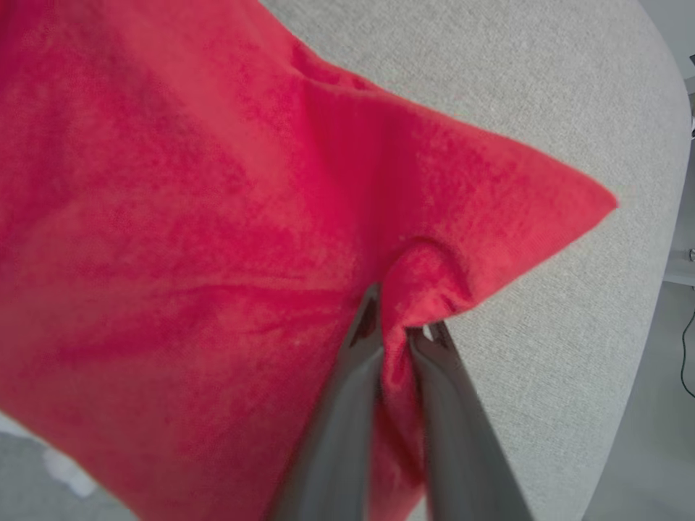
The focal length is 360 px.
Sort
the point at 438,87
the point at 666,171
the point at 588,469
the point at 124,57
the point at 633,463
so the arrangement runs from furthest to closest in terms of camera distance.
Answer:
the point at 633,463
the point at 666,171
the point at 588,469
the point at 438,87
the point at 124,57

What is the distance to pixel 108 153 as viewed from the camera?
0.334 ft

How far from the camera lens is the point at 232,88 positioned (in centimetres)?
10.9

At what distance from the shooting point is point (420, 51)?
17.1cm

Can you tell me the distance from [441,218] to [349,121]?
0.04 meters

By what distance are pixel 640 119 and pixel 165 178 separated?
33.0 cm

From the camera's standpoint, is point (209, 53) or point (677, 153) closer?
point (209, 53)

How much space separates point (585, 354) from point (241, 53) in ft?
0.87

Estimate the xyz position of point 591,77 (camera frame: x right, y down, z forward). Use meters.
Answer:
(0.169, -0.127, 0.225)

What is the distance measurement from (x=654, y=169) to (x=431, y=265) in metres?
0.30

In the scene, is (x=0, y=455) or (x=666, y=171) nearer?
(x=0, y=455)

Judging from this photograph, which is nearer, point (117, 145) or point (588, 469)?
point (117, 145)

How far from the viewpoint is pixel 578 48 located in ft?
0.72

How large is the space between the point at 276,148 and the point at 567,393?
0.786 feet

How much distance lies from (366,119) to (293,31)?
7.8cm

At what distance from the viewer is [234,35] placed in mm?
111

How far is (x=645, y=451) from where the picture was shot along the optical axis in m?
0.97

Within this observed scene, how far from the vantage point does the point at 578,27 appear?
0.22m

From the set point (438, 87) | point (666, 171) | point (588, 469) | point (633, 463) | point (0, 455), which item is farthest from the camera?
point (633, 463)

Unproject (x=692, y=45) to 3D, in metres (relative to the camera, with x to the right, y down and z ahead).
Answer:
(0.482, -0.302, 0.429)

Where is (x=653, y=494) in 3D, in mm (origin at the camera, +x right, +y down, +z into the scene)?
(949, 734, 982)

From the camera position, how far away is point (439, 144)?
0.09m

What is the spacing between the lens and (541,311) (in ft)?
0.69
